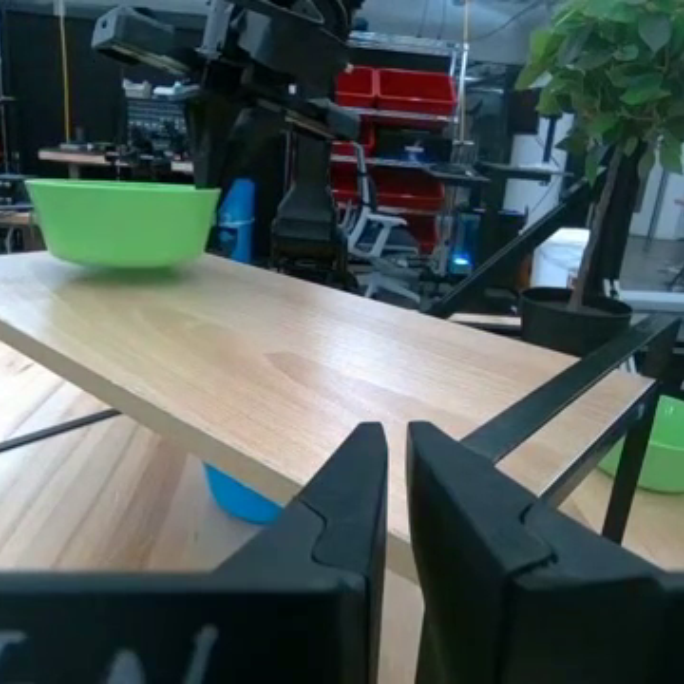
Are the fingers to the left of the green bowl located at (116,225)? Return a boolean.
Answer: false
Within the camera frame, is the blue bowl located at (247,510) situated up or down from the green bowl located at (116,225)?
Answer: down
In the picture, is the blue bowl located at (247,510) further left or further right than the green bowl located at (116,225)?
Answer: right
